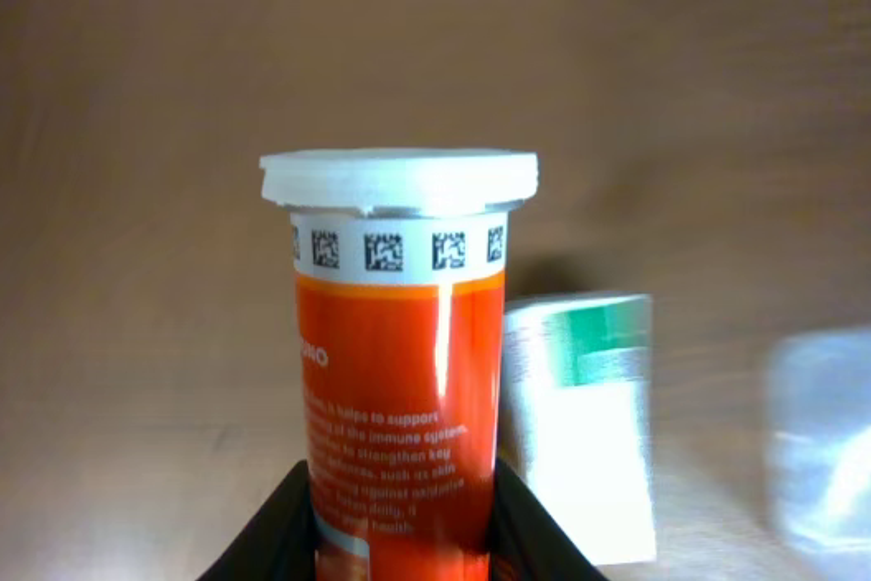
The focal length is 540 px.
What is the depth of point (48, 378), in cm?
25.1
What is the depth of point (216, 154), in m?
0.249
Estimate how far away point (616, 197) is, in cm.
25.9
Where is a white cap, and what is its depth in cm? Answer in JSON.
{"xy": [429, 180], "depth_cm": 6.0}
